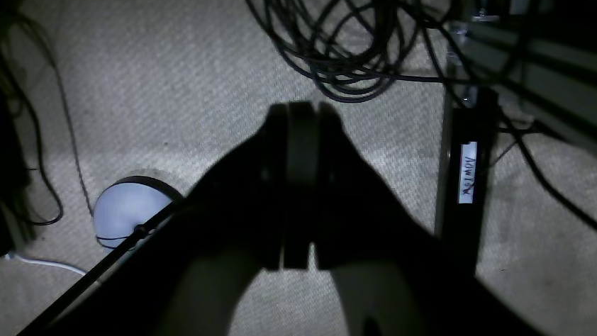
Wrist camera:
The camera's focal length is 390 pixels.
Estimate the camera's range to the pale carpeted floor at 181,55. around 0.466 m
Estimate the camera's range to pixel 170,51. around 0.466 m
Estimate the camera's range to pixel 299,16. around 0.433 m
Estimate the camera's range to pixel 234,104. around 0.480 m
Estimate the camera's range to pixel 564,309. around 0.545 m
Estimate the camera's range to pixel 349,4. around 0.421 m
